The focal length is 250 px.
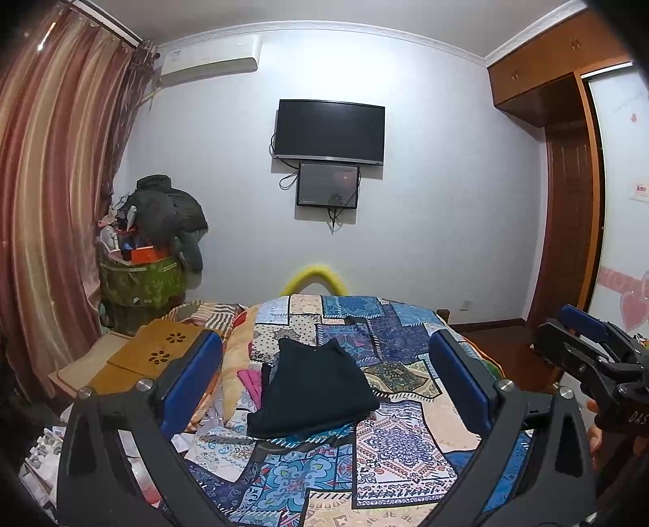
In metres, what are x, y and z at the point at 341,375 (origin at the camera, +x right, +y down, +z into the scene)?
(0.036, 0.261, 0.527)

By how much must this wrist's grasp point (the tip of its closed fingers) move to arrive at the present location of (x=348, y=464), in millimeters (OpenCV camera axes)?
(36, 291, 171)

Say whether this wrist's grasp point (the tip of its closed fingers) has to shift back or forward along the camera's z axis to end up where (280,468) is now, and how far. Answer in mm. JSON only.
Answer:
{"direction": "forward", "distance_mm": 192}

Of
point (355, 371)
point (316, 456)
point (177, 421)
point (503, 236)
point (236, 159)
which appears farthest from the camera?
point (503, 236)

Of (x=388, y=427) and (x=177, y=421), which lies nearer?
(x=177, y=421)

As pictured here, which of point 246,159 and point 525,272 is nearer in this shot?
point 246,159

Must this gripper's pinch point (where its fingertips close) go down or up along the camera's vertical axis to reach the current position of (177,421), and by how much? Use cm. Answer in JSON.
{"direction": "down", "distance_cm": 2.5}

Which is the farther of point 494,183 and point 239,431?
point 494,183

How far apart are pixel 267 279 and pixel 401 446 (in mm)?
1509

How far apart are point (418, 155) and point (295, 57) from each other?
1.177 m

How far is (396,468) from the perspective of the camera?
0.280 meters

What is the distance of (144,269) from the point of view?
1.216 meters

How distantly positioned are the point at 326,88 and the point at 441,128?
893mm

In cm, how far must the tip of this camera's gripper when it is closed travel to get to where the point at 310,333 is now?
76.9

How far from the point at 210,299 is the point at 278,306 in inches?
41.68

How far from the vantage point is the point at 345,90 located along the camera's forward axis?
146.0 centimetres

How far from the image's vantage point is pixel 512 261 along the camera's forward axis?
5.884 feet

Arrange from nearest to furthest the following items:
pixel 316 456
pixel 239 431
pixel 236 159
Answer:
pixel 316 456
pixel 239 431
pixel 236 159

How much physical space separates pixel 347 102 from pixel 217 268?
1.487 meters

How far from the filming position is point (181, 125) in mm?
1452

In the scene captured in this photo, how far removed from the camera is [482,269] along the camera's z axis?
1792 mm

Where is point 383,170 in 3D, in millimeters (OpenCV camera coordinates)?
(398, -623, 1600)

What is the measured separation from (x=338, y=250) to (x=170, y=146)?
59.83 inches

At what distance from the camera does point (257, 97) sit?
4.748ft

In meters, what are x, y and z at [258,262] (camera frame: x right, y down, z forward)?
(-0.473, 0.005, 1.708)

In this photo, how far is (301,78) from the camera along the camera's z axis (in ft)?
4.679

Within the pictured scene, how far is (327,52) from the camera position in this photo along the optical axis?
137.5 cm
